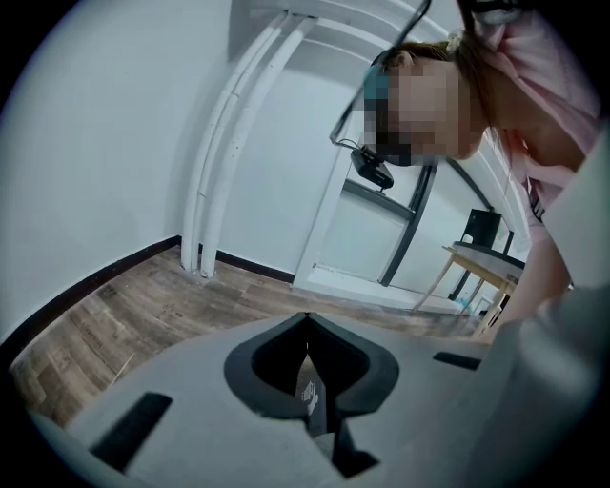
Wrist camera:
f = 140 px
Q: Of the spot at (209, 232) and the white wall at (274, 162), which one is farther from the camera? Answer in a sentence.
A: Of the white wall at (274, 162) and the spot at (209, 232), the more distant from the viewpoint is the white wall at (274, 162).
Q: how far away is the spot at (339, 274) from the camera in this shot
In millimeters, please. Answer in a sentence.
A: The range from the camera to the spot at (339, 274) is 1376 mm.
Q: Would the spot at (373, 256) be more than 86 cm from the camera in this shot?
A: yes
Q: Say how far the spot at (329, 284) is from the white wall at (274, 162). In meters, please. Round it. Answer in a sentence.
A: In the real scene, the spot at (329, 284) and the white wall at (274, 162) are separated by 0.97 m, point to point.
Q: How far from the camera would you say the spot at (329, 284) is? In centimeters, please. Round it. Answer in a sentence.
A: The camera sees the spot at (329, 284) at a depth of 113 cm.
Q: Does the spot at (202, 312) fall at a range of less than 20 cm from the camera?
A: no
